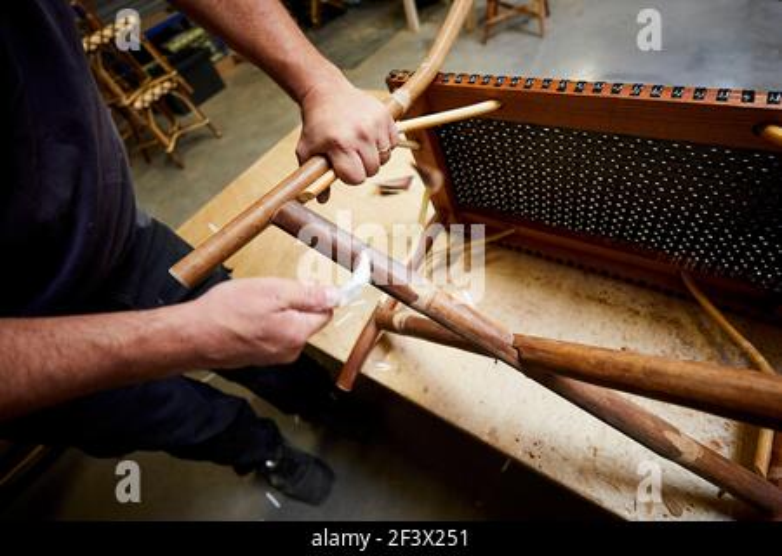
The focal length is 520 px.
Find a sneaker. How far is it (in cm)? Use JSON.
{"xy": [299, 475], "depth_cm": 108.7}
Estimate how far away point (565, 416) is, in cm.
69.1
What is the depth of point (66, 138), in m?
0.638
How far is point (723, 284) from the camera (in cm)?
69.3
